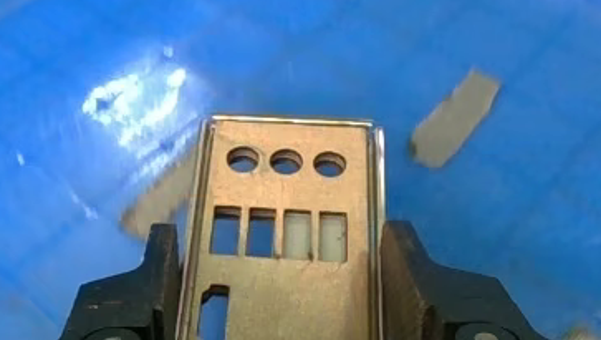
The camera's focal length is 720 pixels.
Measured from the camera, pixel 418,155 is 22.8 cm away.
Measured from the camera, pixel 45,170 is 21.7 cm away.
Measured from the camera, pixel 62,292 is 18.8 cm away.
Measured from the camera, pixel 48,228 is 20.2 cm away.
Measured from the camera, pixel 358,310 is 16.6 cm away.
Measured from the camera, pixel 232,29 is 26.6 cm away.
